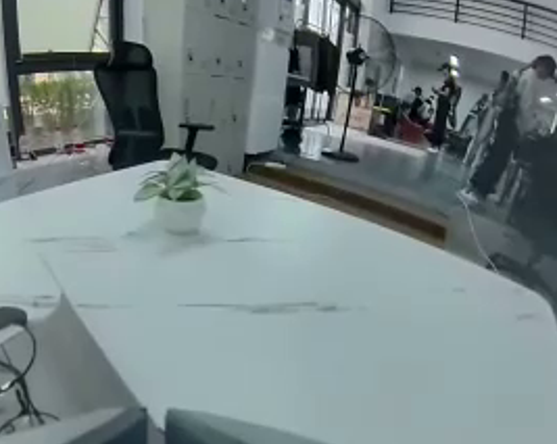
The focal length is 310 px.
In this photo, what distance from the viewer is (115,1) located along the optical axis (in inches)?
80.61

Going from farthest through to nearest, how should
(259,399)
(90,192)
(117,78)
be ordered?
(117,78)
(90,192)
(259,399)

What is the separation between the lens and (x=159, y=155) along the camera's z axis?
1766mm

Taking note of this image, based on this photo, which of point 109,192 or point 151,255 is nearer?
point 151,255

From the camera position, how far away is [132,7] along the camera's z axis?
2.07m

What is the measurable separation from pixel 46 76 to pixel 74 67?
0.726 feet

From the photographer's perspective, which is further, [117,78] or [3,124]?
[117,78]

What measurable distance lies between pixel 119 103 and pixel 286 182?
5.457 feet

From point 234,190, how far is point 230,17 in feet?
7.63

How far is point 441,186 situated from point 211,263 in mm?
3598

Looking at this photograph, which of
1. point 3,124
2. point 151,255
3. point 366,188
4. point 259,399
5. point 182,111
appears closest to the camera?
point 259,399

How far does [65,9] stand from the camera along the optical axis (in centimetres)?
178.0

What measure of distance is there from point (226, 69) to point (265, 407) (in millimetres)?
2621

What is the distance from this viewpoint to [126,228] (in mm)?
341

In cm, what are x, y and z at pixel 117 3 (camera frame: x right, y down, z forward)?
(-112.4, -181.6, 206.6)

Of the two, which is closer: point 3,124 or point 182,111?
point 3,124

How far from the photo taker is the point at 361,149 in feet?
14.51

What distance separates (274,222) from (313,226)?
0.182 ft

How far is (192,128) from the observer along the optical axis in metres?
1.98

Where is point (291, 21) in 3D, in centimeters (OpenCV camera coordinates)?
(28.1, -241.6, 370.0)

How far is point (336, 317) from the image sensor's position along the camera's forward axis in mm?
274

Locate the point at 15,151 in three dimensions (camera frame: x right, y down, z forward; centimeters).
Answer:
(-173.7, -55.8, 164.3)

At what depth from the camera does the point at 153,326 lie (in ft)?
0.70
